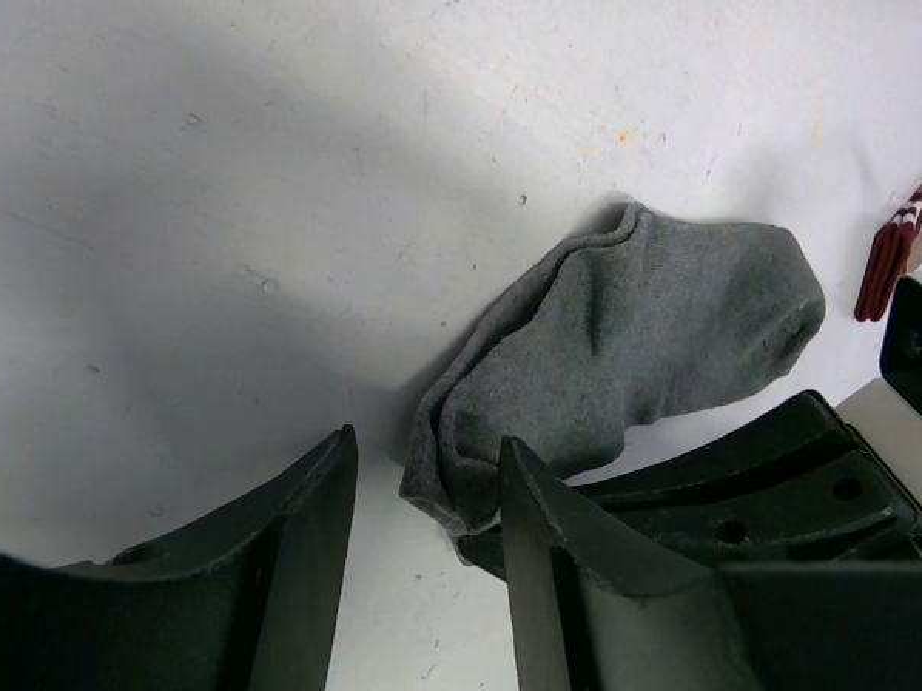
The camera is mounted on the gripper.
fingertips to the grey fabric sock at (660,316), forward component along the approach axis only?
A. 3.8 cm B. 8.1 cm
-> B. 8.1 cm
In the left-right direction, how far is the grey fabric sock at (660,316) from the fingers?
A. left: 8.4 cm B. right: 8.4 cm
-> B. right: 8.4 cm
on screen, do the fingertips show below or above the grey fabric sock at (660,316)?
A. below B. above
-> A. below
